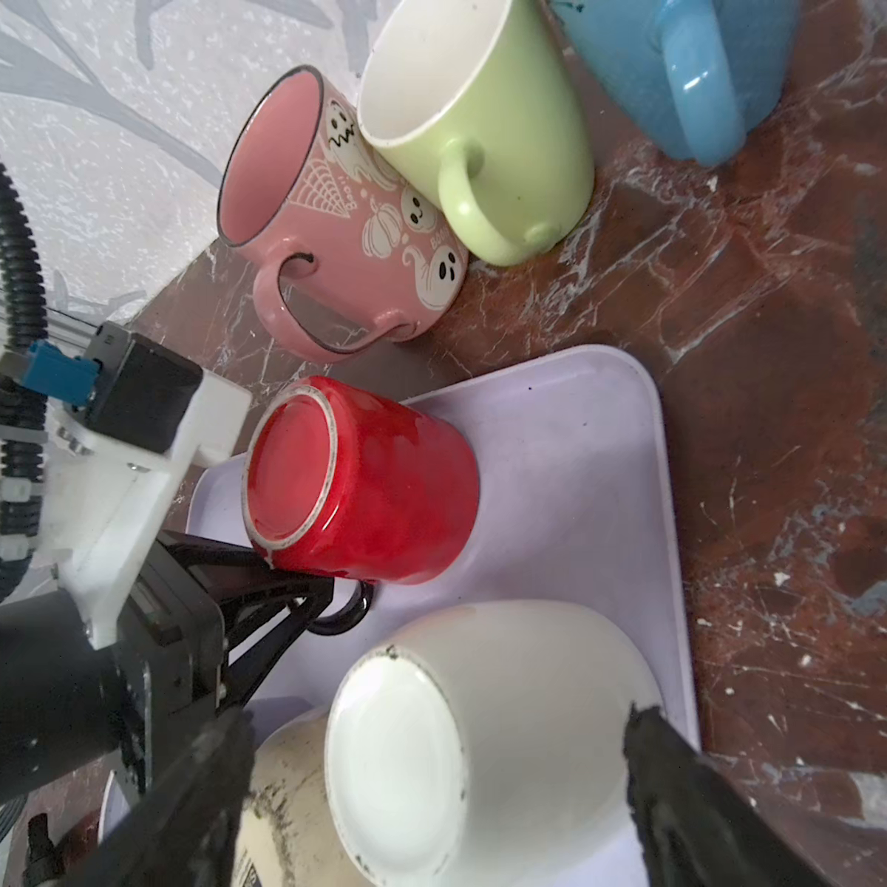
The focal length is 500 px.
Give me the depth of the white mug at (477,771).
11 cm.
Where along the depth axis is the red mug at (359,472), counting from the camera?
20 cm.
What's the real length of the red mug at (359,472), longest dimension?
11 cm.
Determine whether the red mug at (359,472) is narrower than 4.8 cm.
No.
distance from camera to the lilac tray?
24 cm.
